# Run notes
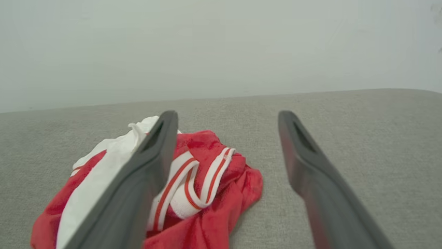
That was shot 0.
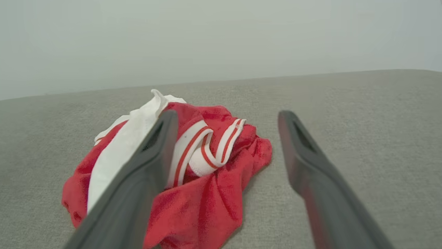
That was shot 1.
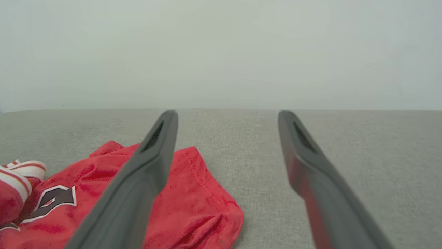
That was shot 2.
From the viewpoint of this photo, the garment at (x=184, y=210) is 25.1 cm away.
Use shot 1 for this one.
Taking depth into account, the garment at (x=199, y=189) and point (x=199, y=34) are 49.7 cm apart.
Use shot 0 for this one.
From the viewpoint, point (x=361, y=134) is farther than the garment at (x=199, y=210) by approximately 11.5 cm.
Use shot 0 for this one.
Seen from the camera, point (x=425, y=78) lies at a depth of 59.1 cm.
